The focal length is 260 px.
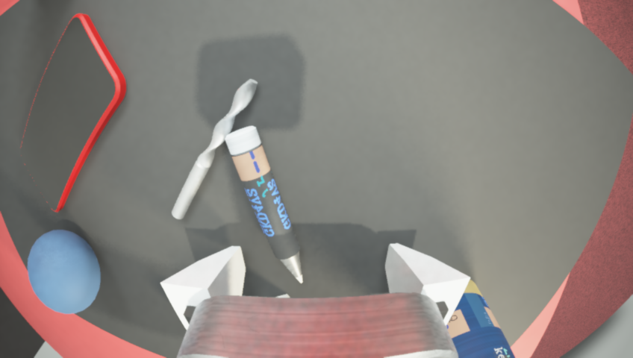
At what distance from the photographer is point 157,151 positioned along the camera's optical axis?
0.12 metres

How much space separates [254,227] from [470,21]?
0.500ft

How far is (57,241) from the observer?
11.1cm

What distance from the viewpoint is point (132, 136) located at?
11.5 centimetres

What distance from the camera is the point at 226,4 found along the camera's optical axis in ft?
0.30

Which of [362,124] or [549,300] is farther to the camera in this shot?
[549,300]

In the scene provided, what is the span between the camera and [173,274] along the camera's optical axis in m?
0.15

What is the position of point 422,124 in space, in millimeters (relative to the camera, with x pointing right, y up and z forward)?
(49, 25, 110)

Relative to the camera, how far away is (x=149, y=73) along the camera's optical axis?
0.10 metres

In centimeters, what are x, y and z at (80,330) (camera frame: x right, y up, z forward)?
(-38.1, -24.5, 23.7)

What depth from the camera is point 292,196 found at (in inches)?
4.97

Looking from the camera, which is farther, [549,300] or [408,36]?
[549,300]

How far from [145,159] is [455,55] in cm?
16.6

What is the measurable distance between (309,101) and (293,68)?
0.02 meters

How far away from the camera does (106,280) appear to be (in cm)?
16.6

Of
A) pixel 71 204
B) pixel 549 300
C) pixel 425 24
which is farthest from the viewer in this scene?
pixel 549 300

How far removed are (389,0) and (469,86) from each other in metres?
0.05
